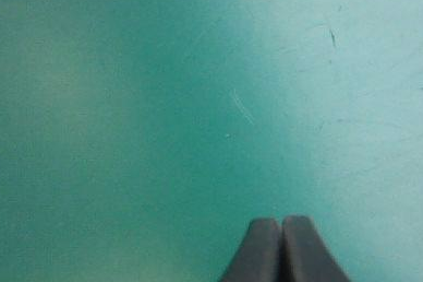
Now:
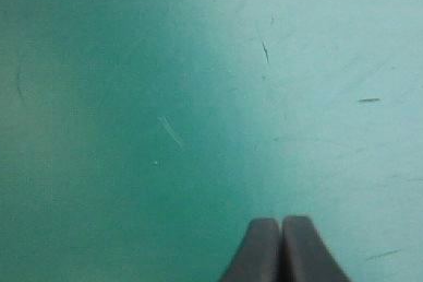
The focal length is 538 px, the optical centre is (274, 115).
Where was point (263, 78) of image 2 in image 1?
[329, 62]
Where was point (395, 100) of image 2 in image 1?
out of view
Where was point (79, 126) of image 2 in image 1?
[154, 98]
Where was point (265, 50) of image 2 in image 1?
[332, 36]
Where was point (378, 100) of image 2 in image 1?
out of view
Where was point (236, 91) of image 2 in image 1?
[303, 73]
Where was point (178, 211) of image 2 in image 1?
[245, 182]
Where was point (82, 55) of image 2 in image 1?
[159, 32]
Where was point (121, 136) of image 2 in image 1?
[194, 109]
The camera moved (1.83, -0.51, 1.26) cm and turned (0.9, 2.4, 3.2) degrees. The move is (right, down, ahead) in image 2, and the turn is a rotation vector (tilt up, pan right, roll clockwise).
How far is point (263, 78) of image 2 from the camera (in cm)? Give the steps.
Match in image 1: (329, 62)
Lens distortion: small
Without the rotation = (329, 62) rotated by (-0.9, -2.4, -3.2) degrees = (303, 68)
Parallax in x = 303 - 263 = 40 px
Pixels from centre = 303 - 274 = 29 px
Depth = (focal length × move right - pixels from centre × move ahead) / parallax = (538 × 1.83 - 29 × 1.26) / 40 = (984.54 - 36.54) / 40 = 948 / 40 = 23.7 cm
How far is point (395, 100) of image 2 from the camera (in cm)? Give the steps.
Match in image 1: out of view, so can't triangulate
Depth ≈ 22.3 cm
